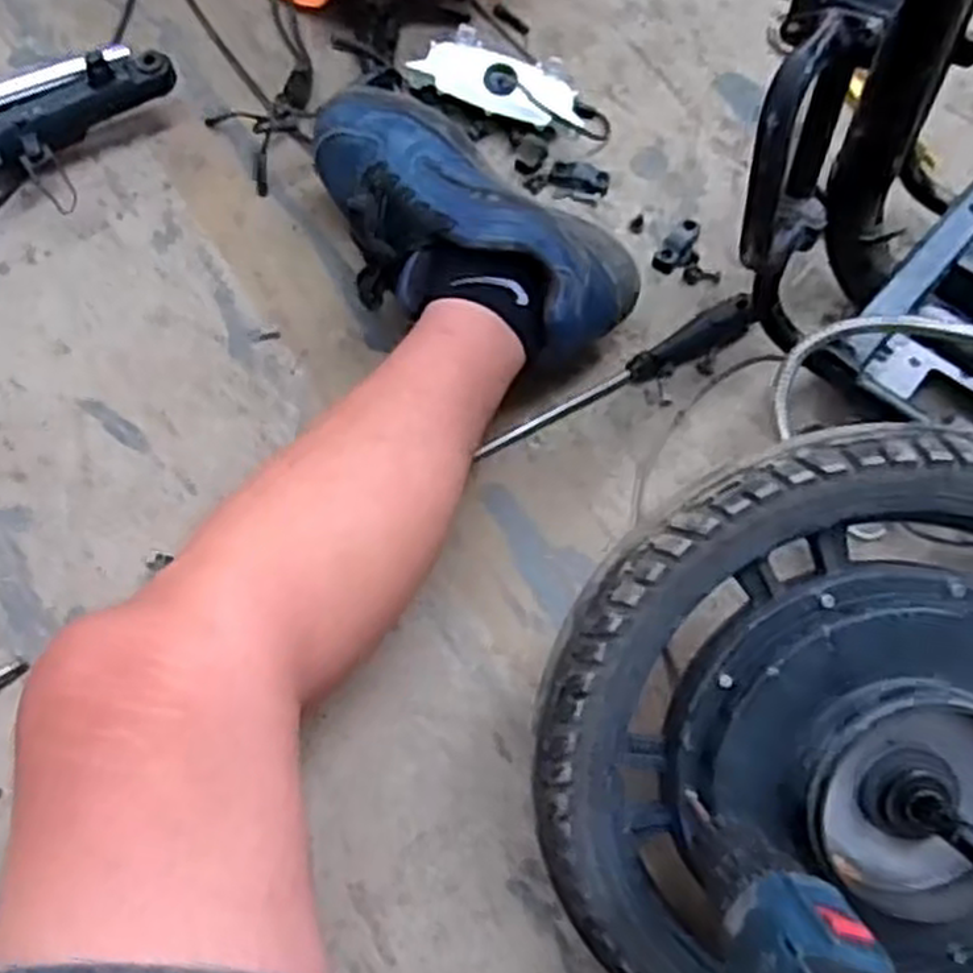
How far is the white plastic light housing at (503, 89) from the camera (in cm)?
81.4
